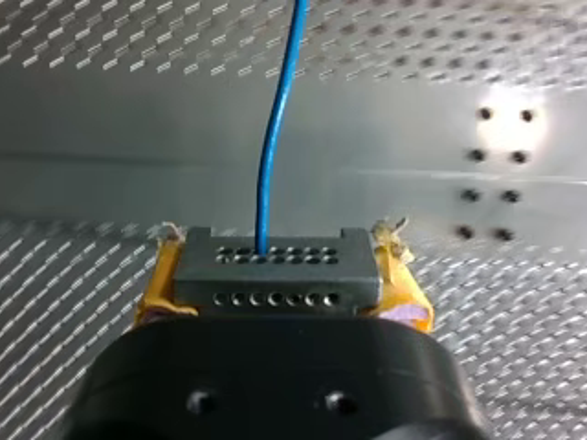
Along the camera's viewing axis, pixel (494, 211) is 18 inches out.
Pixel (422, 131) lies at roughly 17 inches from the camera.
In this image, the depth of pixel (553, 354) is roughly 19 inches.
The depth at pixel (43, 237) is 17 inches.
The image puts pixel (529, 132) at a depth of 17 inches.
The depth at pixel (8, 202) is 17 inches.
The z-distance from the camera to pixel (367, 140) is 17 inches.
